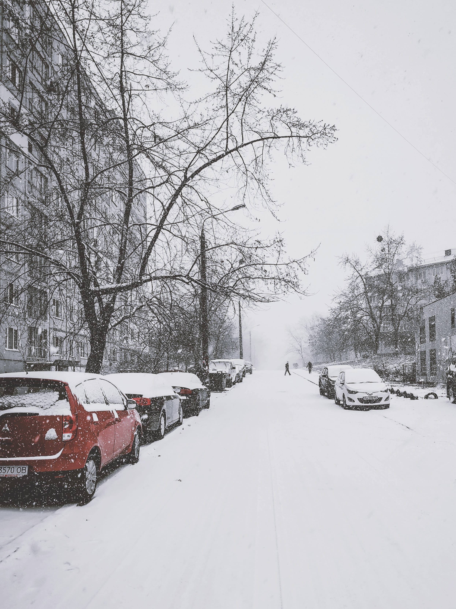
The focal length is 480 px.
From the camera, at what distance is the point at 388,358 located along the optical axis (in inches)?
1722

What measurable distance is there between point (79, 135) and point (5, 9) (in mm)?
5152

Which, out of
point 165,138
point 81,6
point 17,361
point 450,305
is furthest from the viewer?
point 450,305

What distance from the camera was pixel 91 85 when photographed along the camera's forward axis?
1060 centimetres

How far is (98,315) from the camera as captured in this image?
13.9 meters

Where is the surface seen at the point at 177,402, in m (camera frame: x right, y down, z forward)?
(-1.42, 2.78, 13.53)

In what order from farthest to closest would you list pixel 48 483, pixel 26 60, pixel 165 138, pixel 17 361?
pixel 17 361 → pixel 165 138 → pixel 26 60 → pixel 48 483

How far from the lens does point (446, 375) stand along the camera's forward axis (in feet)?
76.0

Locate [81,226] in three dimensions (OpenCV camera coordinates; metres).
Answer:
(-3.67, -1.95, 11.88)

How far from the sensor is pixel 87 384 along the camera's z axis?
6.89m

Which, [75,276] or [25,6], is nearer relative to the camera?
[25,6]

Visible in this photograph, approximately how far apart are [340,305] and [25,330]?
3856 centimetres

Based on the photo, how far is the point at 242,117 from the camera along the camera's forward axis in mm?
11070

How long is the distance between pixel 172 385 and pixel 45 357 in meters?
5.36

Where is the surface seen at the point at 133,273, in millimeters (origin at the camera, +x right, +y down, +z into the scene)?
(-2565, -842, 12891)

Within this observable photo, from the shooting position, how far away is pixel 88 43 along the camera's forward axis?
10.4 metres

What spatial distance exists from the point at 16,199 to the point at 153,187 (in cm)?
320

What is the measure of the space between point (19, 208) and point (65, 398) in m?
7.08

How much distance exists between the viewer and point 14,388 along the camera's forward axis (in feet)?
19.5

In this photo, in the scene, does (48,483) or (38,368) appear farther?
(38,368)

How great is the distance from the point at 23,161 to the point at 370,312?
41865mm

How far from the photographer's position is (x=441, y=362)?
33.8m
